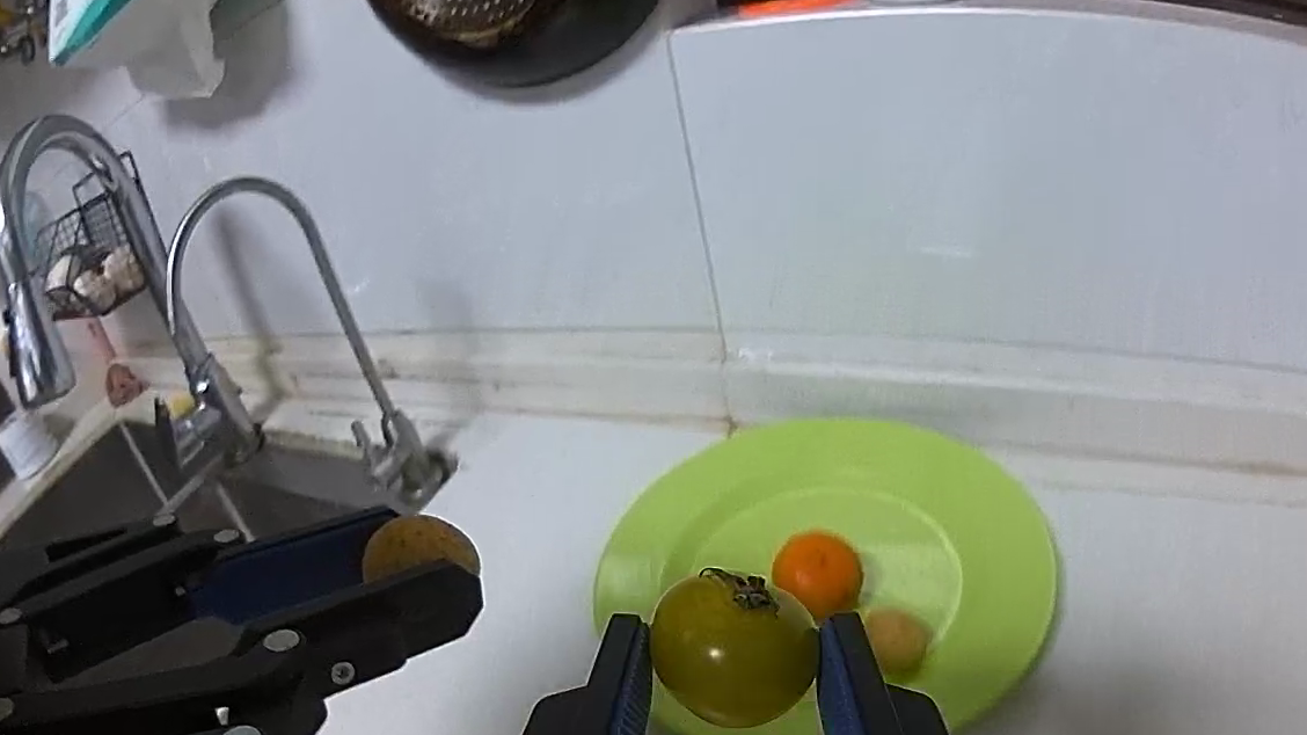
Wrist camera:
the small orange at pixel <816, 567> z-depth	0.309 m
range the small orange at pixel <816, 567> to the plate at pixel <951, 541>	0.082 m
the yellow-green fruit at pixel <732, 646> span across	0.028 m
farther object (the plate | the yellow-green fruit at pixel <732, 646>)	the plate
